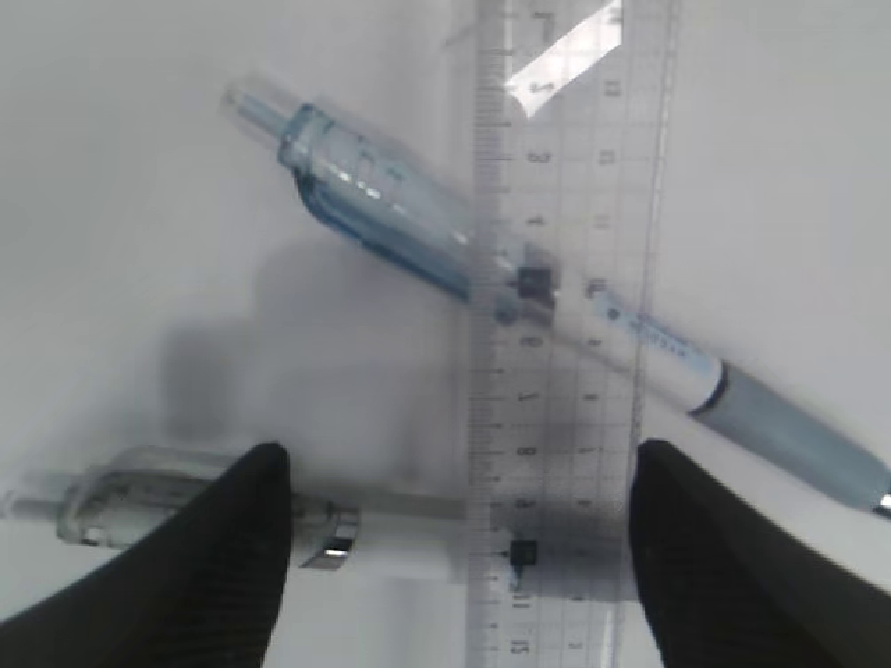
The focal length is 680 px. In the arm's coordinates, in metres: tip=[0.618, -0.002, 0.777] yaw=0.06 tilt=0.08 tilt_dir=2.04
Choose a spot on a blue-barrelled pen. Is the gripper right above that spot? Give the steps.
Blue-barrelled pen: at (557, 313)
Spot straight below the gripper: (460, 462)
Gap right in the image: about 0.016 m
Gap up in the image: about 0.032 m
Image right, in the arm's axes = (cos(yaw), sin(yaw)) = (cos(0.06), sin(0.06)) = (0.998, 0.060)
Image up, in the arm's axes = (-sin(yaw), cos(yaw)) = (-0.060, 0.998)
Move = gap right * image right + gap up * image up = 0.016 * (0.998, 0.060) + 0.032 * (-0.060, 0.998) = (0.014, 0.033) m
New position = tip + move = (0.618, -0.002) + (0.014, 0.033) = (0.632, 0.031) m
Distance to move = sqrt(0.014^2 + 0.033^2) = 0.036 m
Lined up (within 0.02 m)? 0.036 >= 0.02, so no
